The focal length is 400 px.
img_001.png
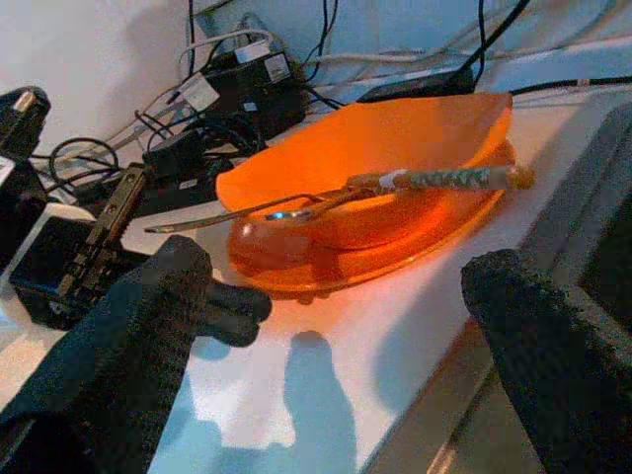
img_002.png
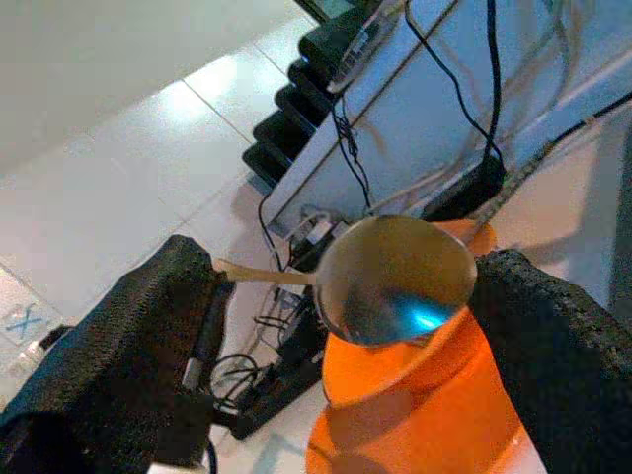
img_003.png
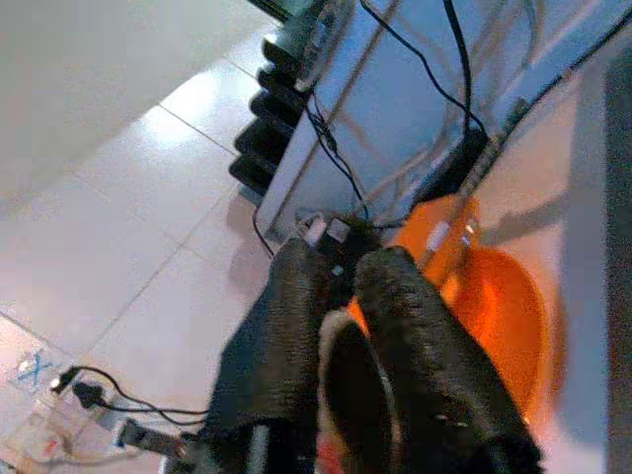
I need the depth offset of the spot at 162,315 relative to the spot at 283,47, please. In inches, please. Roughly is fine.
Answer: approx. 6 in
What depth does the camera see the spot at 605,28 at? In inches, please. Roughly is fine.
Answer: approx. 15 in
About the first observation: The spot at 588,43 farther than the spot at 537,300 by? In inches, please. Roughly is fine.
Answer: approx. 12 in
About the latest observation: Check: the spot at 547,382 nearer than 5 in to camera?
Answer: no
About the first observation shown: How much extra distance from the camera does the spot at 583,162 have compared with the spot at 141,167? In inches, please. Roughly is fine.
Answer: approx. 4 in
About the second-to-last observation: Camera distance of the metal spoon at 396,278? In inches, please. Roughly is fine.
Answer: approx. 4 in
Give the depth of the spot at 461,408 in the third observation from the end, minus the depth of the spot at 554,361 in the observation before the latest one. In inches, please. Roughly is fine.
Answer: 4 in
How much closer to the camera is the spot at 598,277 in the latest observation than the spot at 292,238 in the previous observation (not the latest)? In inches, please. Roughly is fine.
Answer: 23 in
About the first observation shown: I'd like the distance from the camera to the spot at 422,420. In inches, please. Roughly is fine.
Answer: approx. 6 in
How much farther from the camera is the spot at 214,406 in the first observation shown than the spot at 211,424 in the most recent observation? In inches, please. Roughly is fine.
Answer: 6 in
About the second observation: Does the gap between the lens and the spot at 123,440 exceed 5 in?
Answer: no
